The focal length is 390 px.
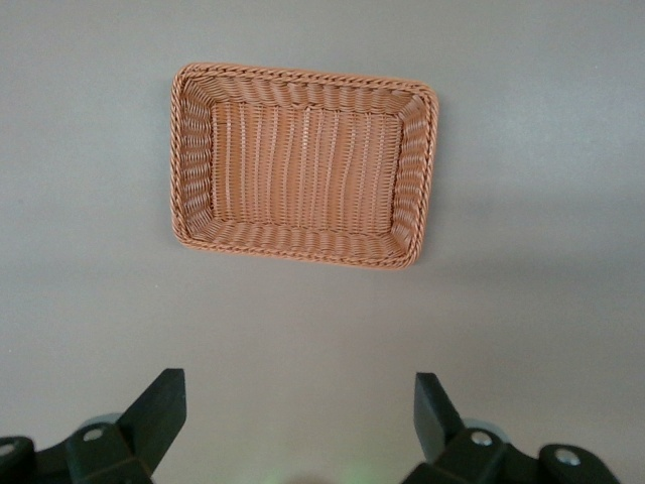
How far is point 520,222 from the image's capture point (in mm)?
573

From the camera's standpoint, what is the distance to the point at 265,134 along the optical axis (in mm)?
563

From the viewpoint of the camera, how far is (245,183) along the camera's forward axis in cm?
57.9

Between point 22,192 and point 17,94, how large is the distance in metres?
0.144

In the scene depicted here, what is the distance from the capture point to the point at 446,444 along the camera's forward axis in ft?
0.364

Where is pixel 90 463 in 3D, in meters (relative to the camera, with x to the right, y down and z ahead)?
(-0.058, 0.053, 0.095)

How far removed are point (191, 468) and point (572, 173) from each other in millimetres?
787

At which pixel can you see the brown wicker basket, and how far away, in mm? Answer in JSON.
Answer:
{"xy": [303, 160], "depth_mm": 567}

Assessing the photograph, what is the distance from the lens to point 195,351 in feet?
2.109

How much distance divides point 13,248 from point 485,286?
74.7 cm

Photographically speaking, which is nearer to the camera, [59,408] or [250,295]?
[250,295]

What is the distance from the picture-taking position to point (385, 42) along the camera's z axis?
1.746ft

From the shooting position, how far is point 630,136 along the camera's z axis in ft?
1.774

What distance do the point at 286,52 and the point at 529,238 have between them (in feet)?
1.450

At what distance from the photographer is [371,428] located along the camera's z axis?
65.5 cm

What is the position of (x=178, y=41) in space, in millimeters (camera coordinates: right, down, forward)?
(-207, -288, 545)

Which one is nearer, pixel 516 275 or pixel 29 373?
pixel 516 275
